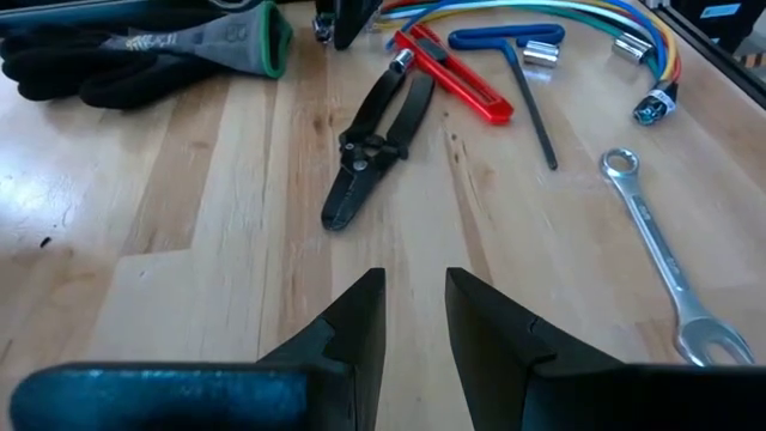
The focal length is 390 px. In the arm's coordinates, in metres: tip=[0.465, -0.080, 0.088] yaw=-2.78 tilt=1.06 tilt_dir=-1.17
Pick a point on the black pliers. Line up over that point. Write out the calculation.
Black pliers: at (371, 151)
Where the gripper would land: (424, 387)
Error right in the image ≈ -0.025 m
Error up in the image ≈ 0.152 m
Image right, in the arm's axes = (cos(yaw), sin(yaw)) = (cos(-2.78), sin(-2.78)) = (-0.935, -0.354)
Image up, in the arm's axes = (-sin(yaw), cos(yaw)) = (0.354, -0.935)
Move = error right * image right + error up * image up = -0.025 * (-0.935, -0.354) + 0.152 * (0.354, -0.935) = (0.077, -0.133) m
Target = tip + move = (0.465, -0.080) + (0.077, -0.133) = (0.542, -0.213) m
Length of the move = sqrt(0.077^2 + (-0.133)^2) = 0.154 m
Lined up to begin with (within 0.02 m)? 0.154 >= 0.02, so no
